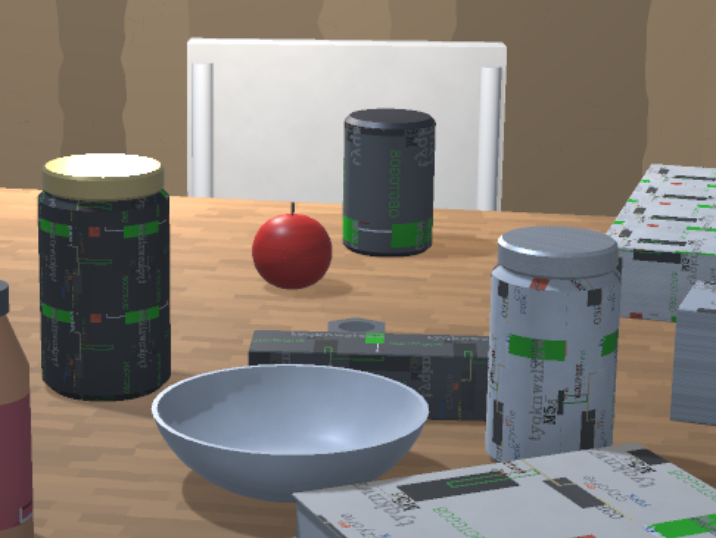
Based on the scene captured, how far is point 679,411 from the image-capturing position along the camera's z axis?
1170 mm

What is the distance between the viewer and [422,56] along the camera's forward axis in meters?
2.515

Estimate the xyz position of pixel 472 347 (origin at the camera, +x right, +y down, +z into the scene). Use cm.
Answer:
(7.0, 4.8, 117.4)

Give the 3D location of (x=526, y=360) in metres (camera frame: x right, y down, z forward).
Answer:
(0.093, 0.050, 1.056)

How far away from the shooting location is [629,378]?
1254 millimetres

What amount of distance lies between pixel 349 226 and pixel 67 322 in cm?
42.3

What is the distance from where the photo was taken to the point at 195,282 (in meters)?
1.463

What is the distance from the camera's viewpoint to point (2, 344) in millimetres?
934

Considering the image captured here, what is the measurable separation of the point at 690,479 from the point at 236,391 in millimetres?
270

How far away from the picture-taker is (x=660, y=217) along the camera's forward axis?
1470mm

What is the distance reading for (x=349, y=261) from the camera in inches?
60.31

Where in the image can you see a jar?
[553,342]

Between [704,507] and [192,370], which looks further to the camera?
[192,370]

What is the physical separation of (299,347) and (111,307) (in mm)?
118

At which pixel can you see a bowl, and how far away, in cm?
[289,423], 111.3 cm

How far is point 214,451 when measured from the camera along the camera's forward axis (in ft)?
3.253

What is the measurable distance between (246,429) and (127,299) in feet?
0.407
